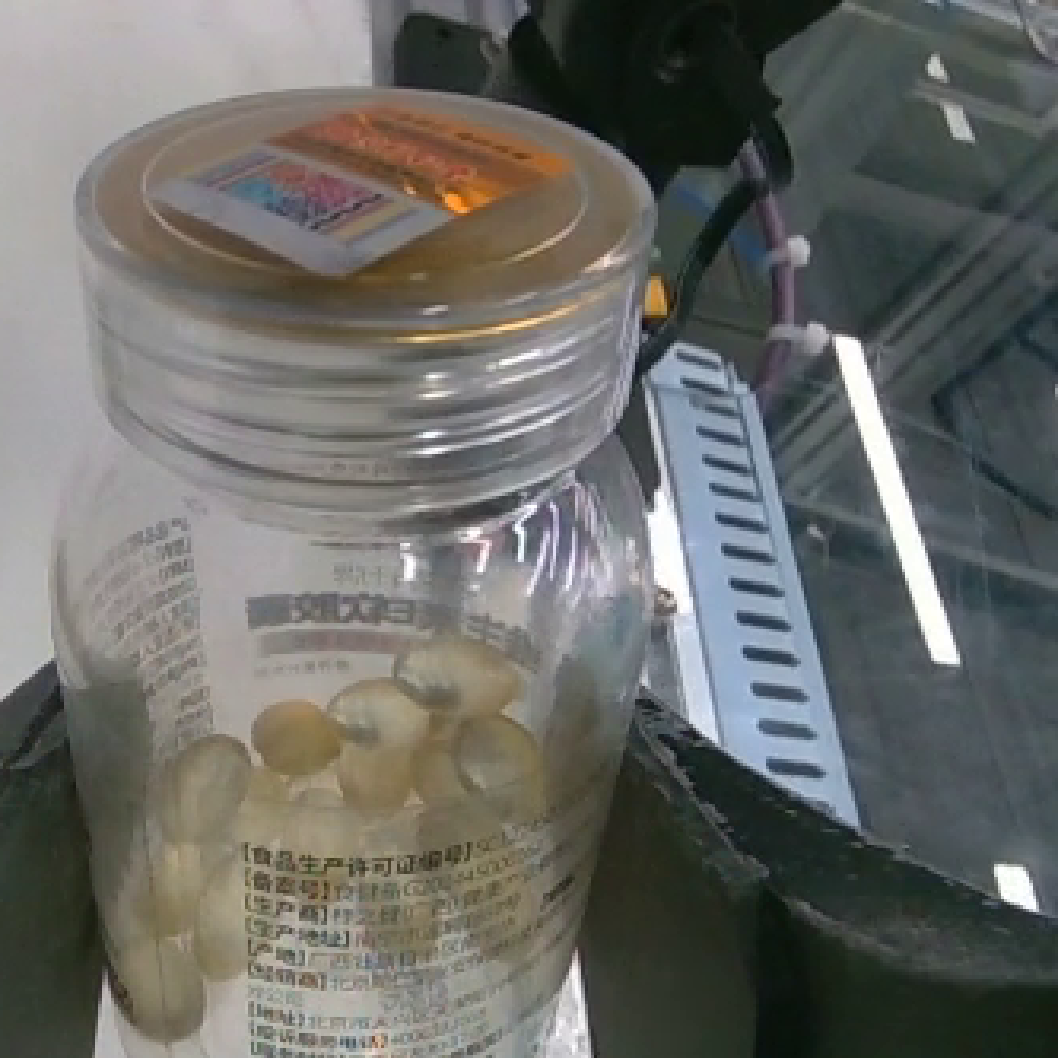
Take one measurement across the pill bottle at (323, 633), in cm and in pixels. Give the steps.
Physical span ≈ 4.7 cm
Opposite edges: (55, 631), (646, 636)
Span in pixels = √((646 - 55)² + (636 - 631)²) = 591 px
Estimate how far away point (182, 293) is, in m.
0.073
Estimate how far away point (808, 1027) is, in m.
0.065
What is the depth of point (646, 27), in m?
0.281
